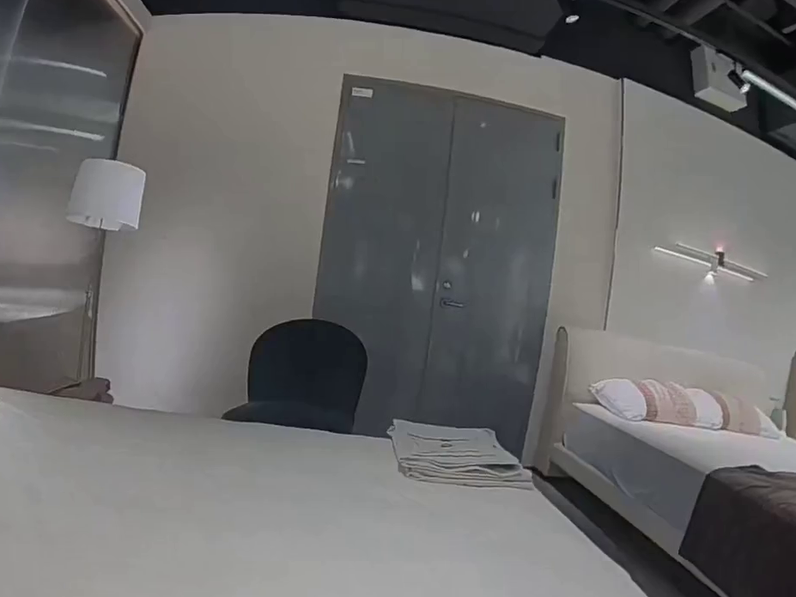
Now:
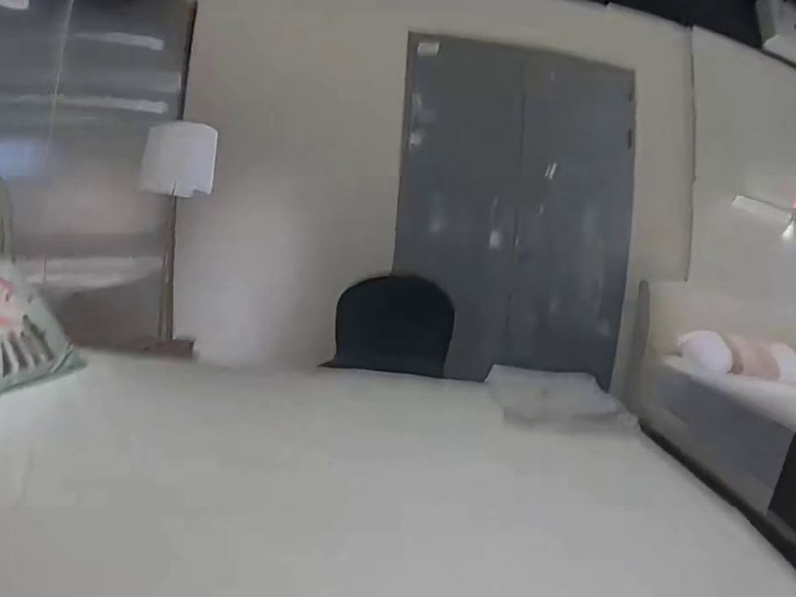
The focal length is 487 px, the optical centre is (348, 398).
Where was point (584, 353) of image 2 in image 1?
[499, 400]
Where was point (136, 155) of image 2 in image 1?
[66, 186]
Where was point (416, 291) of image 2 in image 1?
[328, 340]
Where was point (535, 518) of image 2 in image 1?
[411, 574]
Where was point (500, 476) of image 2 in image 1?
[384, 530]
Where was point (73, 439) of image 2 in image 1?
out of view
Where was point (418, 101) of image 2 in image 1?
[350, 144]
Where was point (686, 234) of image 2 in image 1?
[606, 282]
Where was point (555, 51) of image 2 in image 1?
[487, 101]
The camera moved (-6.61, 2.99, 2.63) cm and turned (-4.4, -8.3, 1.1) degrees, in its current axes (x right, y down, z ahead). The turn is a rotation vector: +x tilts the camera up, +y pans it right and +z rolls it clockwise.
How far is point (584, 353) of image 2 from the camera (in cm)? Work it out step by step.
Same point in image 1: (499, 400)
Lens distortion: too large to triangulate
Estimated depth ≈ 277.1 cm
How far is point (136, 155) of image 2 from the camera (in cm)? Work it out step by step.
Same point in image 1: (66, 186)
Lens distortion: too large to triangulate
Estimated depth ≈ 224.3 cm
